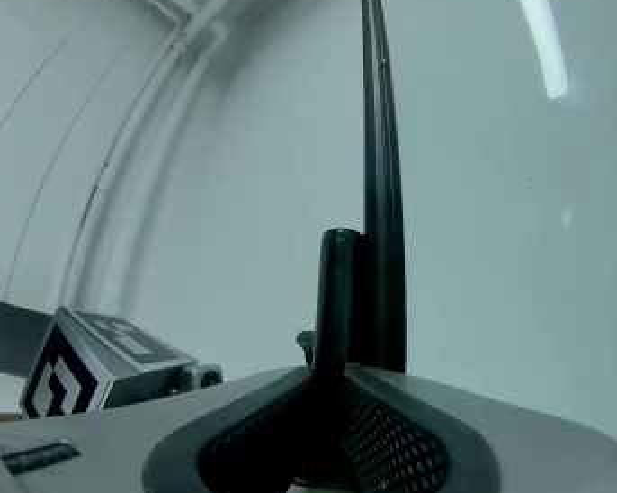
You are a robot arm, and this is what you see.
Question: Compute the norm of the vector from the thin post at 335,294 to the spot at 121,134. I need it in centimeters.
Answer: about 132.2 cm

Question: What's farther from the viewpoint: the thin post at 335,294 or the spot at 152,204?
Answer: the spot at 152,204

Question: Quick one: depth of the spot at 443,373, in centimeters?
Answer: about 38.4 cm

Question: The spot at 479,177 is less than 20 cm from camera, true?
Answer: no

